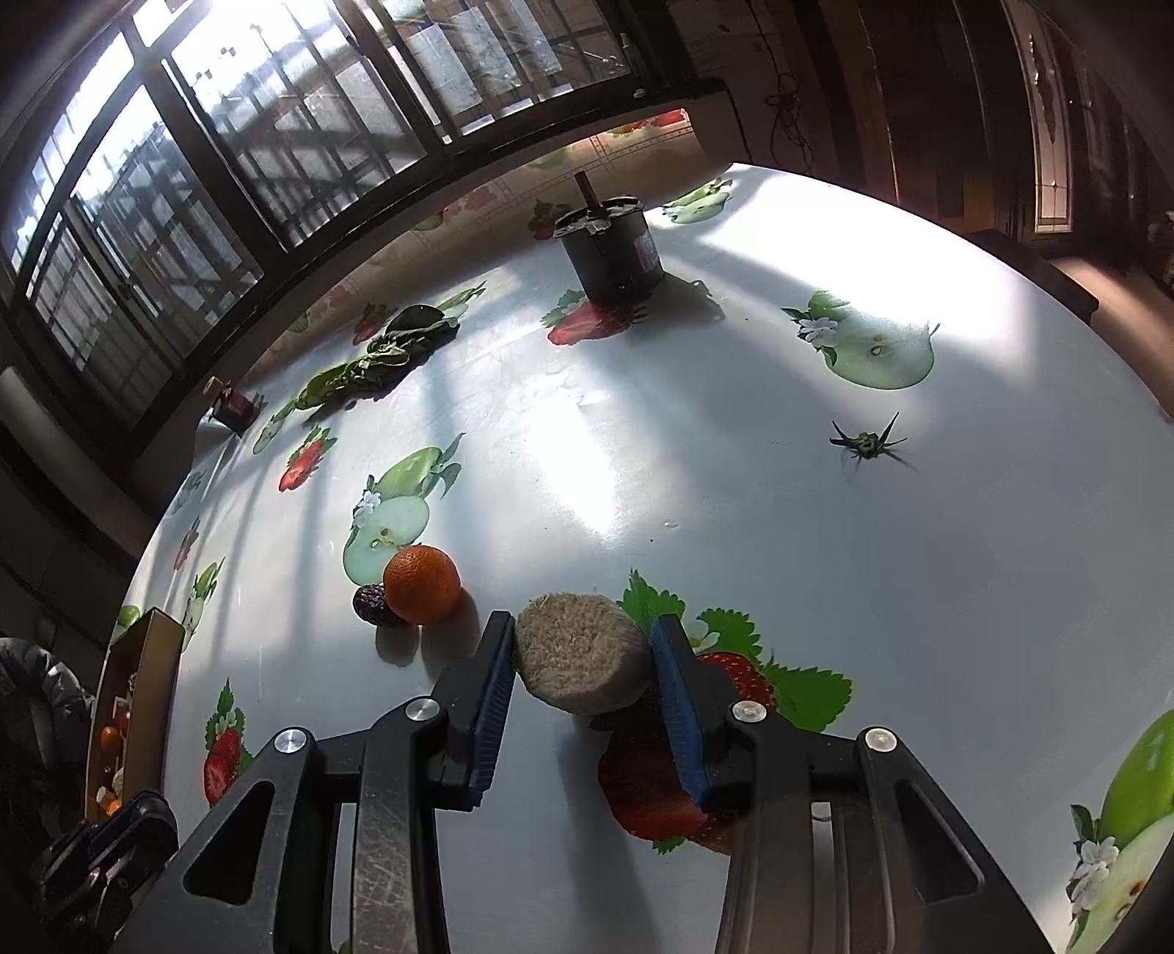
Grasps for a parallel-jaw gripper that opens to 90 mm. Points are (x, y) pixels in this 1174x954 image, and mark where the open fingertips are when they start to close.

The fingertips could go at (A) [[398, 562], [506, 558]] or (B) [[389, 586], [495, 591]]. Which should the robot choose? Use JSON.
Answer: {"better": "B", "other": "slips"}

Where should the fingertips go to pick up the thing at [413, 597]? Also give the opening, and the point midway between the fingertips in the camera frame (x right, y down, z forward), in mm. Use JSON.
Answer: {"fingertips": [[435, 533], [461, 663]], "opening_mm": 68, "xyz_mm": [-53, 33, 171]}

